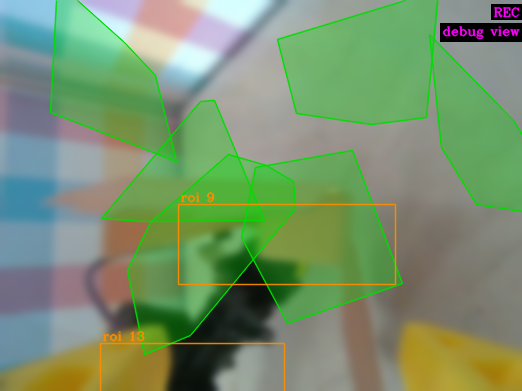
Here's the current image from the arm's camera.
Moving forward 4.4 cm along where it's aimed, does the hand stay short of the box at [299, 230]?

Yes.

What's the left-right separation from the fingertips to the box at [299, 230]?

Measured sideways from the fingers, the position of the box at [299, 230] is 1 cm to the right.

